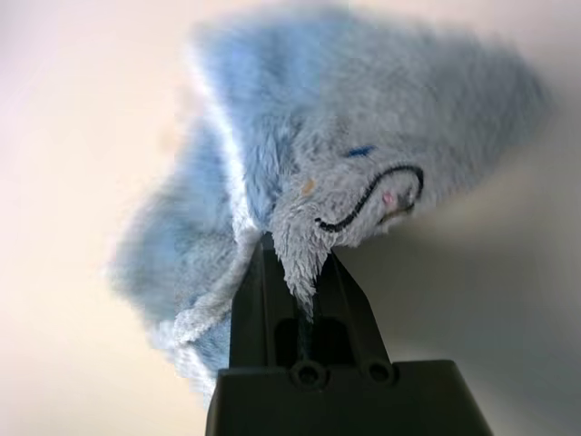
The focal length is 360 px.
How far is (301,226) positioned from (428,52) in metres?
0.08

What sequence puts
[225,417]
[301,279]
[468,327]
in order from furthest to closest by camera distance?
[468,327] > [301,279] > [225,417]

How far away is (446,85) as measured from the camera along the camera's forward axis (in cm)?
13.1

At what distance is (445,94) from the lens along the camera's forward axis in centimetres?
13.1

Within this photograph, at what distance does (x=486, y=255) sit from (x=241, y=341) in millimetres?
120

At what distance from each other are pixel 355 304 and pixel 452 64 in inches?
3.84

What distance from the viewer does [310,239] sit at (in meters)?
0.11

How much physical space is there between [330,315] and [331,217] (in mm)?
32

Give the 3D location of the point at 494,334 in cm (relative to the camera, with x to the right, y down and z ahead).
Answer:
(9.1, 5.1, 15.5)

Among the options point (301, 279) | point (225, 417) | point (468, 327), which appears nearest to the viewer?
point (225, 417)

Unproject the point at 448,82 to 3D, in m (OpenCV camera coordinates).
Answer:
(0.060, -0.050, 0.131)

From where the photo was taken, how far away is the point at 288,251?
0.348ft

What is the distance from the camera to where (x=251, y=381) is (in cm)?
6.6

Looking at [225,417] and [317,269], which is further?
[317,269]

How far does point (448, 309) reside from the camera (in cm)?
16.1

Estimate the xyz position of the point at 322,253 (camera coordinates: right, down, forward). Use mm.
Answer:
(11, 11, 106)

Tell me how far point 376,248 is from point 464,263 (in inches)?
1.52

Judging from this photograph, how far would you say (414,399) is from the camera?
0.06 metres

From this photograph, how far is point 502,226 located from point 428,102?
0.211ft

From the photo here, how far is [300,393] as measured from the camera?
6.4 cm

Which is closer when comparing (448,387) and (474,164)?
(448,387)

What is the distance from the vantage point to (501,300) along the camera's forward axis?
0.15 m

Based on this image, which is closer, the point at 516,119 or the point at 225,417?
the point at 225,417
